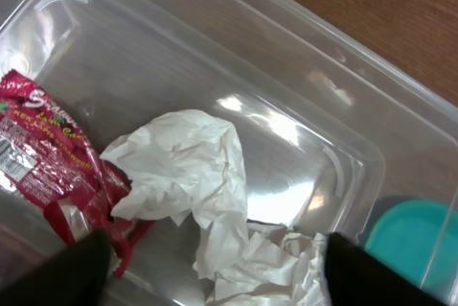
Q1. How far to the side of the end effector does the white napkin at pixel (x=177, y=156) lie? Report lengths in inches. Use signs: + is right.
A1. -1.0

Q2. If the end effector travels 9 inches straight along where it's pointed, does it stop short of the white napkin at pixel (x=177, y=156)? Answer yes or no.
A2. No.

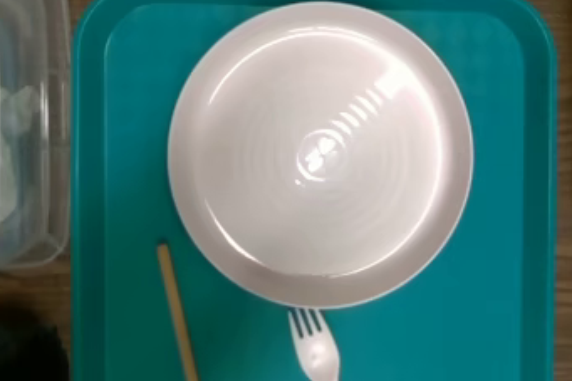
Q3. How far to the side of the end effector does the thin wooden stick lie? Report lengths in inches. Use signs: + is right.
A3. -4.0

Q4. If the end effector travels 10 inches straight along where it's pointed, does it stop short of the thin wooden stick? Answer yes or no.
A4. No.

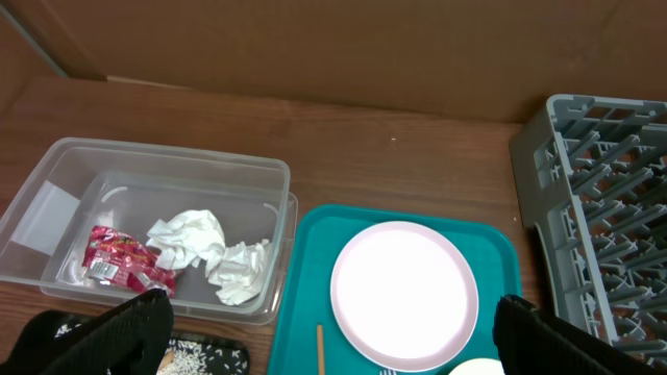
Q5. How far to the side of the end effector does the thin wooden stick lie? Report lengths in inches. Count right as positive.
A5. -0.7

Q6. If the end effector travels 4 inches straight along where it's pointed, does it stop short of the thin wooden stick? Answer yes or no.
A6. Yes.

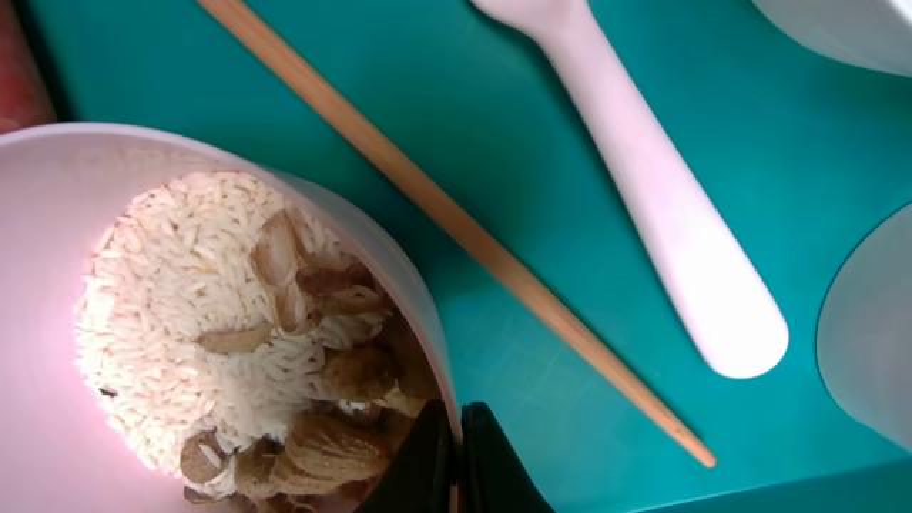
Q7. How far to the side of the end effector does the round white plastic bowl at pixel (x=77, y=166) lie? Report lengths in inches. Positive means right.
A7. -2.9

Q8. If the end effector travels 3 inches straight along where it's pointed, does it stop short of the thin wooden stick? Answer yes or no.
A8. No.

